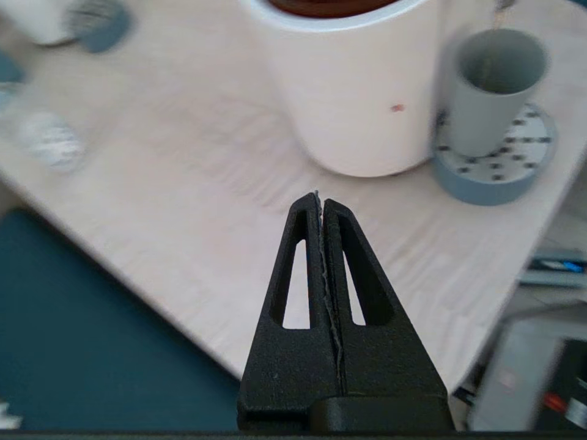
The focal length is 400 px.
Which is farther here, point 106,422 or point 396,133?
point 106,422

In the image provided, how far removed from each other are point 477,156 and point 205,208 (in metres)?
0.35

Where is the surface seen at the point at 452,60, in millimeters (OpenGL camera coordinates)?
(144, 145, -365)

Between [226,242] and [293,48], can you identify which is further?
[226,242]

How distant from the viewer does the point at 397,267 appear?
45.2 cm

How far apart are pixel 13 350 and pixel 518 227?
3.439 feet

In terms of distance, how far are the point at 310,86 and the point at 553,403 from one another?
80.6cm

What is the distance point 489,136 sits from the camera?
398 millimetres

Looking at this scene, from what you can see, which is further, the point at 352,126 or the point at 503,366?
the point at 503,366

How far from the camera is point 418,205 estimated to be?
479mm

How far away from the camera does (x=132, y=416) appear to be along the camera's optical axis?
0.75m

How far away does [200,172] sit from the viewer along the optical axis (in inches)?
23.07

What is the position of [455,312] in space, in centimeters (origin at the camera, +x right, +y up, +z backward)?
(17.0, -9.7, -41.7)

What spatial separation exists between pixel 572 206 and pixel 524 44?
0.97 meters

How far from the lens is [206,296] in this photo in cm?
49.7

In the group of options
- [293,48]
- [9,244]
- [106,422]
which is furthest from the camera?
[9,244]

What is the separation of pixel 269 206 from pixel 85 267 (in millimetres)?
662

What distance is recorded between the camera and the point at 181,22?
2.481 ft

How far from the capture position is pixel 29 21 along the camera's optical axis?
0.79m

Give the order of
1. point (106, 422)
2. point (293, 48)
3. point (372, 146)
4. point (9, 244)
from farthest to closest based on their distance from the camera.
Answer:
1. point (9, 244)
2. point (106, 422)
3. point (372, 146)
4. point (293, 48)

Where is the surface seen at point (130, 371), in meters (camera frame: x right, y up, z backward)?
(-0.334, -0.310, -0.794)

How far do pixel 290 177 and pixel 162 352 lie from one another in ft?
1.61

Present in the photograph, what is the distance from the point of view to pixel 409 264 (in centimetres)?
45.1
